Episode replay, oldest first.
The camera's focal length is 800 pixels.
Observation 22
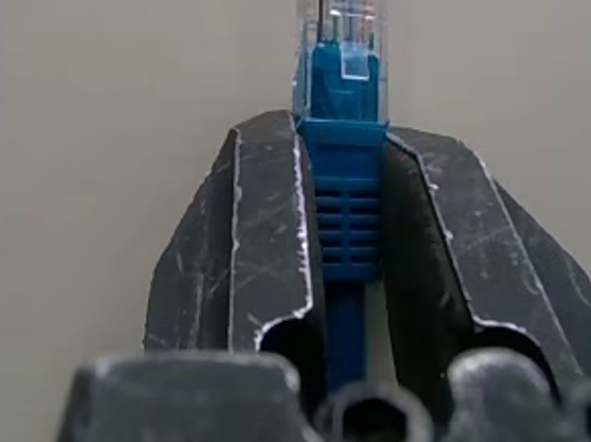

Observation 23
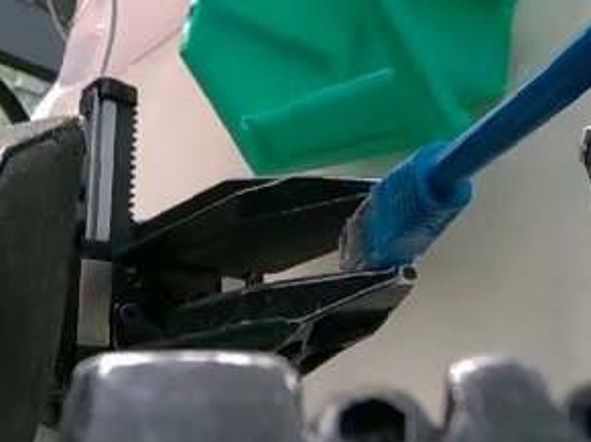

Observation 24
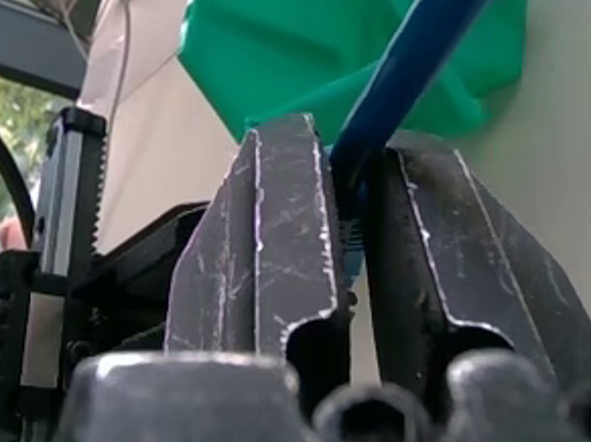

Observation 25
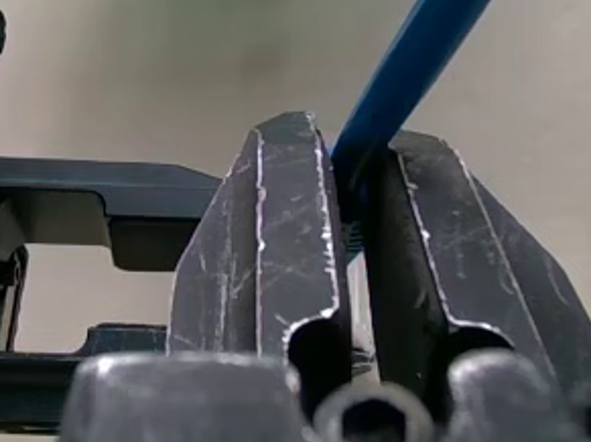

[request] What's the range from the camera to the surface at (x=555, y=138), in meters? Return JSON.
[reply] {"estimate_m": 0.140}
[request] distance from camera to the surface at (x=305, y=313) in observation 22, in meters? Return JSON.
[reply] {"estimate_m": 0.062}
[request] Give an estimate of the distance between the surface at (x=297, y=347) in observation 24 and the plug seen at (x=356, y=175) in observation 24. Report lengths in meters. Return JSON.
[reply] {"estimate_m": 0.030}
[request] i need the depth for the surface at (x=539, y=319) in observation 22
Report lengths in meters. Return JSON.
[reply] {"estimate_m": 0.064}
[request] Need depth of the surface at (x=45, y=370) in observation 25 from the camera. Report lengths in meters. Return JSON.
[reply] {"estimate_m": 0.129}
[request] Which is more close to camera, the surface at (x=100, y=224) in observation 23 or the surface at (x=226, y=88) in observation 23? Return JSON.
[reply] {"estimate": "surface at (x=100, y=224) in observation 23"}
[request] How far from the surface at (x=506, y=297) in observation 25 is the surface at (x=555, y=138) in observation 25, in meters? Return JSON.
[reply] {"estimate_m": 0.079}
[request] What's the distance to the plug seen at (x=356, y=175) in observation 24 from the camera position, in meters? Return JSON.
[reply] {"estimate_m": 0.088}
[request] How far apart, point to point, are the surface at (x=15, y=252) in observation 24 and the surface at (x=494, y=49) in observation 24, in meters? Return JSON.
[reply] {"estimate_m": 0.147}
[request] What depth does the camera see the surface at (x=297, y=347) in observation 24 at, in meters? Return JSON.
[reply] {"estimate_m": 0.063}
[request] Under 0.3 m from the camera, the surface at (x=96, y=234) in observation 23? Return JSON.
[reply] {"estimate": true}
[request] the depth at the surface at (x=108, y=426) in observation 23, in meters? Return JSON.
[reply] {"estimate_m": 0.048}
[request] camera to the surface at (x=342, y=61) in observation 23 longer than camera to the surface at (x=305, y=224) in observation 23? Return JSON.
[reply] {"estimate": true}
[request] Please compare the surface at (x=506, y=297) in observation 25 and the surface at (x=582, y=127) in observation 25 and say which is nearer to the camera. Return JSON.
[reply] {"estimate": "surface at (x=506, y=297) in observation 25"}
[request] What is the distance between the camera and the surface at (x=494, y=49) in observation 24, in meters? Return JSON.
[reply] {"estimate_m": 0.234}
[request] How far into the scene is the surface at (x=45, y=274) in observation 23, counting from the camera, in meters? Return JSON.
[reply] {"estimate_m": 0.086}
